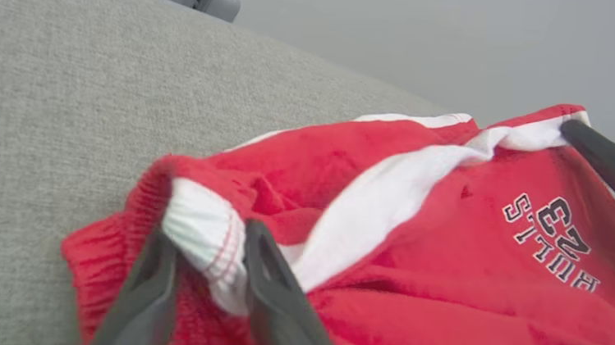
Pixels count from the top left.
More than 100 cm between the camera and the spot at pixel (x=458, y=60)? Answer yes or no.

no

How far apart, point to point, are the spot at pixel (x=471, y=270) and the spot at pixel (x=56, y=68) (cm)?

17.6 cm

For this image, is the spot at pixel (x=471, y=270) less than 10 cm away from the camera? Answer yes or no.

no

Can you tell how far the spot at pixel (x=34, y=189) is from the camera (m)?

0.100 m

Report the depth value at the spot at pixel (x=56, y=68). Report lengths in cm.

13.1 cm

